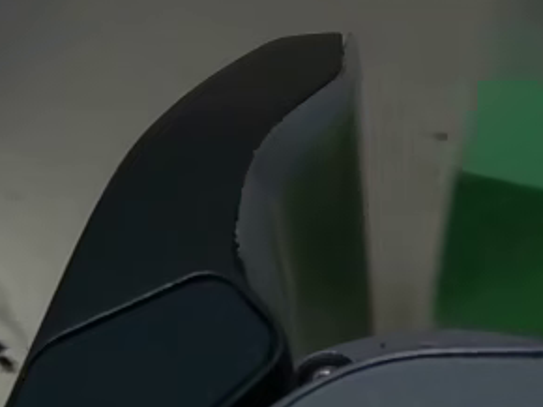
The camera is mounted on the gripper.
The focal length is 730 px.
Could you figure out which of the surface at [60, 70] and the surface at [525, 62] is farther away?
the surface at [60, 70]

Could you figure out which of the surface at [25, 57] and the surface at [206, 272] is farther away?
the surface at [25, 57]

Could you figure out which of the surface at [146, 72] and the surface at [158, 310] is farther away?
the surface at [146, 72]

Let me know the depth of the surface at [73, 12]. Answer in centimeters.
18.7 cm

Please estimate how far the surface at [206, 272] lies from the surface at [525, 62]. Answer in centimeters.
10.3 cm

What's the distance between the surface at [146, 72] and the surface at [73, 12]? Answer in centimeters.
2.4 cm

Between the surface at [158, 310] and the surface at [60, 70], what's the distance? Answer in centimeters.
14.2 cm

